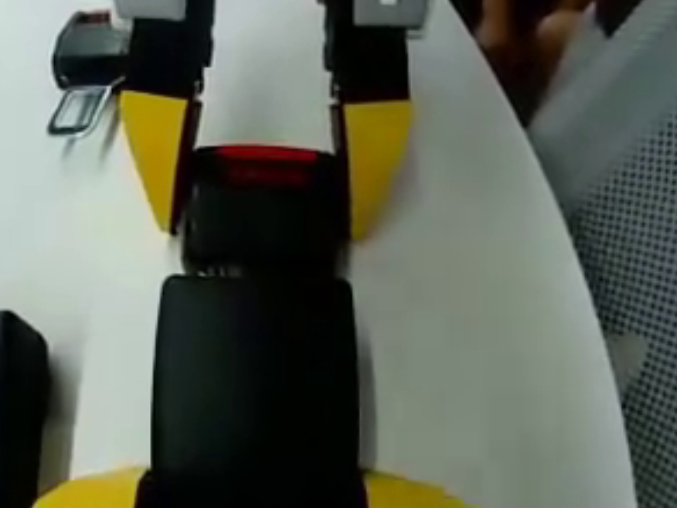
Between pixel 161,383 and pixel 550,196, the one that lies farther from the camera is pixel 550,196.
The depth of pixel 362,358 is 15 centimeters.
Pixel 117,318 is at a depth of 15 centimeters.
The direct distance between pixel 550,196 and pixel 54,302 works out to 20 centimeters.
Seen from the camera, pixel 54,302 lies at a depth of 14 centimeters.
Measured from the camera, pixel 214,323 is 11 centimeters away.
The camera is separated from pixel 597,133 by 21 centimeters.
